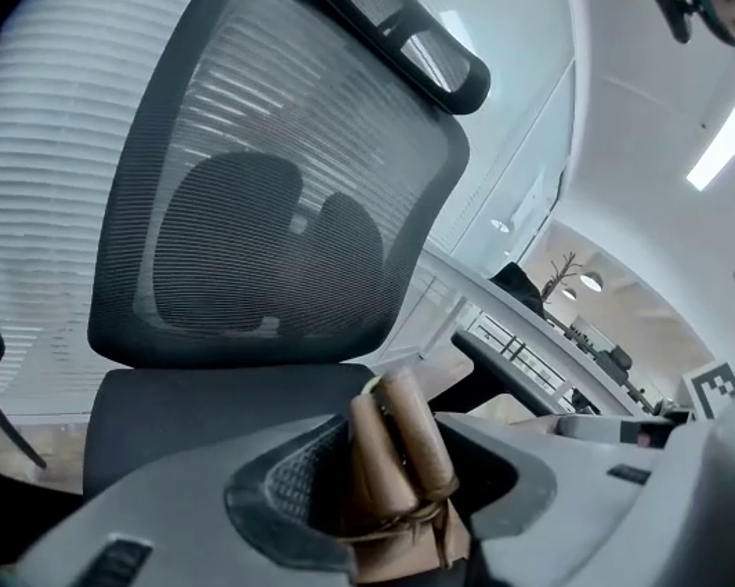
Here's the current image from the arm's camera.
Tell me if the point at (433, 325) is nearer to the camera than 1000 mm. Return a boolean.
false
Depth estimate for the point at (449, 221), please.
It's 852 mm away.
which one is more distant the point at (568, 316) or the point at (340, 127)
The point at (568, 316) is the more distant one.
Which is further into the scene, the point at (290, 206) or the point at (366, 289)?
The point at (366, 289) is the farther one.
From this vantage point, how far off is the point at (480, 239)?
1165 mm.
How far does the point at (568, 316) sit from the point at (290, 206)?
Approximately 4654 mm.
